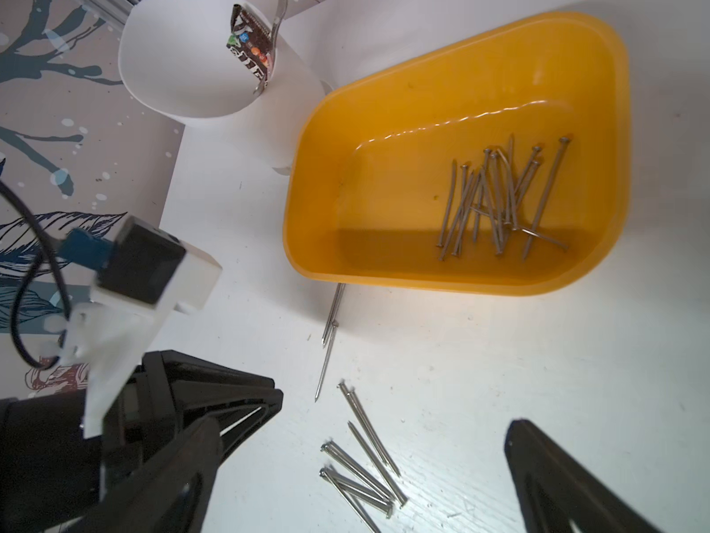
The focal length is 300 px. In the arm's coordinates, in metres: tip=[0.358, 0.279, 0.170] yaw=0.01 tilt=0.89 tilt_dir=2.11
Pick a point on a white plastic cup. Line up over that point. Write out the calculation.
White plastic cup: pixel (184, 74)
Where the gripper would land: (474, 388)
Error right in the picture ≈ -0.225 m
Error up in the picture ≈ 0.272 m
Picture right, in the arm's axes = (cos(yaw), sin(yaw)) = (cos(0.01), sin(0.01)) = (1.000, 0.010)
Picture up, in the arm's axes = (-sin(yaw), cos(yaw)) = (-0.010, 1.000)
Move = error right * picture right + error up * picture up = -0.225 * (1.000, 0.010) + 0.272 * (-0.010, 1.000) = (-0.228, 0.270) m
Target = tip + move = (0.358, 0.279) + (-0.228, 0.270) = (0.130, 0.549) m
Distance to move = sqrt((-0.228)^2 + 0.270^2) = 0.353 m
Lined up to begin with (within 0.02 m)? 0.353 >= 0.02, so no
